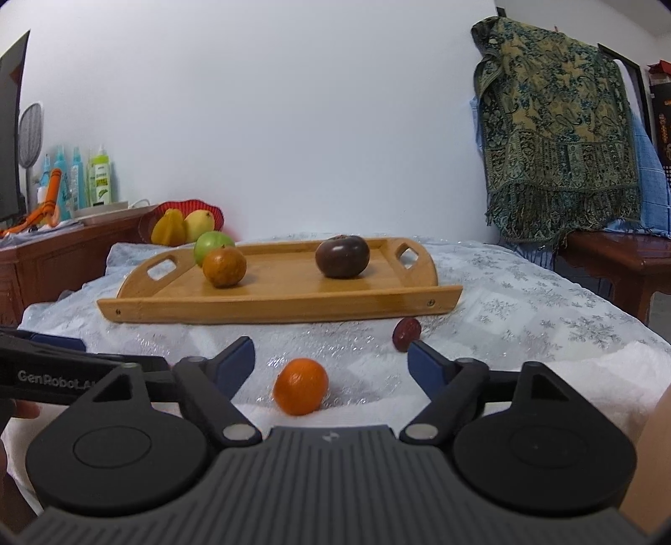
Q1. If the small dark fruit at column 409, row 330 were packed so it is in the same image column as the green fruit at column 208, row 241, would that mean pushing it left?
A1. yes

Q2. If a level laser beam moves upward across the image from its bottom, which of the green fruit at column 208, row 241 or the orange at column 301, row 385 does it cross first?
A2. the orange

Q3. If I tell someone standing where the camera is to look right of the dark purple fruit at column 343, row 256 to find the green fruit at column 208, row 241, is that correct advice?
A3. no

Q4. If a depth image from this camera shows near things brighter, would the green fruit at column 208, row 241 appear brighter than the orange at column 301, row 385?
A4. no

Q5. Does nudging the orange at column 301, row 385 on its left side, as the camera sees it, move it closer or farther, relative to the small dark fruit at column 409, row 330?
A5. closer

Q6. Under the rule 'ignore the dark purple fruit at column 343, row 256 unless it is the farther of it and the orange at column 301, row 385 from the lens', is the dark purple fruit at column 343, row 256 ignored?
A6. no

